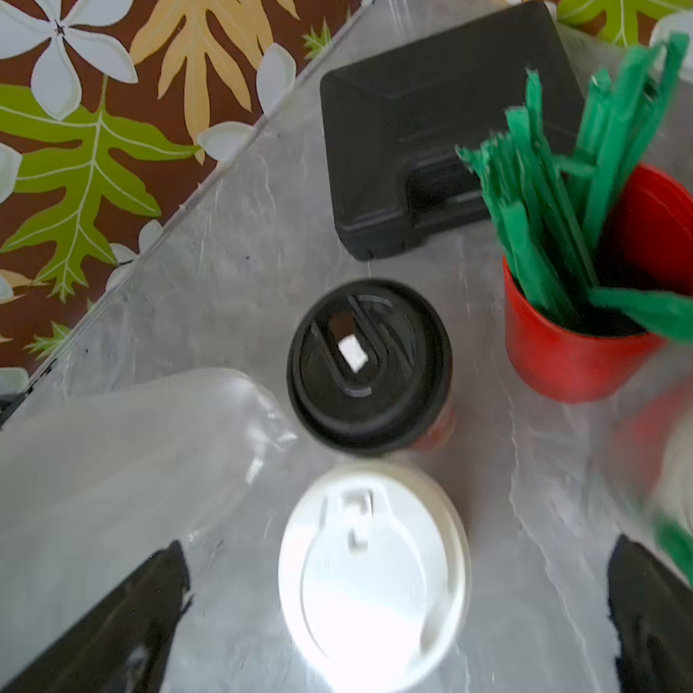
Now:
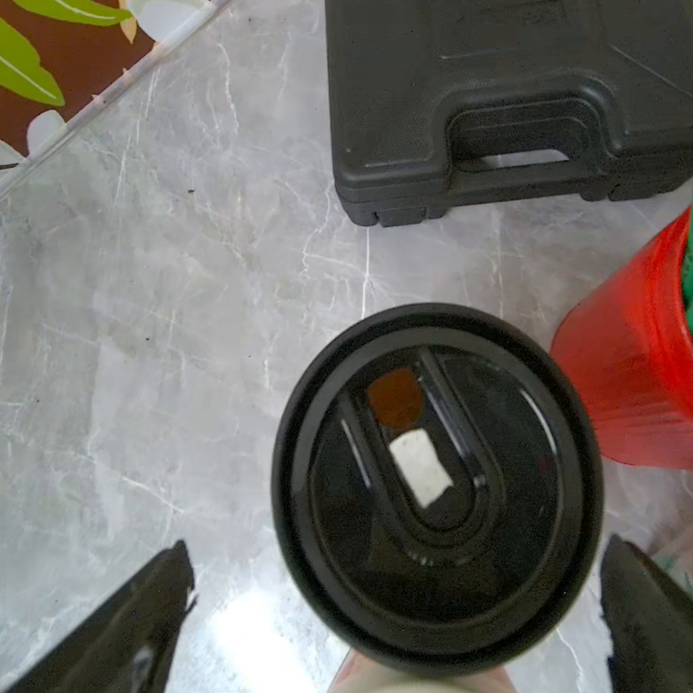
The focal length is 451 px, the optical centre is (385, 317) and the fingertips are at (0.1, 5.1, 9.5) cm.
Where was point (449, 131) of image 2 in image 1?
[408, 186]
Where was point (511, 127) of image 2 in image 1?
[454, 177]
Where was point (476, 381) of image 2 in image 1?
[379, 310]
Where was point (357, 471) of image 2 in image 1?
[322, 358]
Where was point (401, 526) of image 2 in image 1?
[343, 381]
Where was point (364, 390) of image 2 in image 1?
[326, 322]
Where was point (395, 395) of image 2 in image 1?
[340, 322]
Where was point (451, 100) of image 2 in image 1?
[407, 167]
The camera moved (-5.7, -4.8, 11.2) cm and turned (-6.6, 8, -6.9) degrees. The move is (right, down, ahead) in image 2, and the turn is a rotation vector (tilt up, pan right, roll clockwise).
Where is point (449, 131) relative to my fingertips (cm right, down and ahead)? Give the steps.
Match in image 1: (408, 186)
Lens distortion: small
Without the rotation = (408, 186) rotated by (6.6, -8, 6.9) degrees = (364, 128)
Disparity in x = 364 - 449 = -85 px
Pixels from centre = 364 - 385 = -21 px
Depth = (focal length · move right - pixels from centre · move ahead) / disparity = (451 · (-5.7) - (-21) · 11.2) / (-85) = (-2570.7 - (-235.2)) / (-85) = -2335.5 / (-85) = 27.5 cm
Right of the camera ≈ 3.9 cm
Down from the camera ≈ -10.6 cm
From the fingertips = (right, down, depth) - fingertips = (3.9, -10.6, 27.5) - (0.1, 5.1, 9.5) = (3.8, -15.7, 18.0) cm
Would the fingertips close on that exact spot? no
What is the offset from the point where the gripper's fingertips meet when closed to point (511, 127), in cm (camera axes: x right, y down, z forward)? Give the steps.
Match in image 1: (454, 177)
Lens distortion: small
Without the rotation = (454, 177) rotated by (6.6, -8, 6.9) degrees = (412, 126)
Disparity in x = 412 - 511 = -99 px
Pixels from centre = 412 - 385 = 27 px
Depth = (focal length · move right - pixels from centre · move ahead) / disparity = (451 · (-5.7) - 27 · 11.2) / (-99) = (-2570.7 - 302.4) / (-99) = -2873.1 / (-99) = 29.0 cm
Right of the camera ≈ 8.1 cm
Down from the camera ≈ -11.4 cm
From the fingertips = (right, down, depth) - fingertips = (8.1, -11.4, 29.0) - (0.1, 5.1, 9.5) = (8.0, -16.5, 19.5) cm
Would the fingertips close on that exact spot? no
